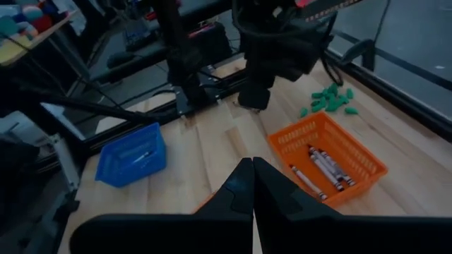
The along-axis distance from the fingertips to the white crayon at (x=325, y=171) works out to 9.2 inches.
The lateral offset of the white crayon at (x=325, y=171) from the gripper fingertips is 6.0 inches right.
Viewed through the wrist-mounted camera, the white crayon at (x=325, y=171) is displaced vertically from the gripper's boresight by 5.7 inches down.
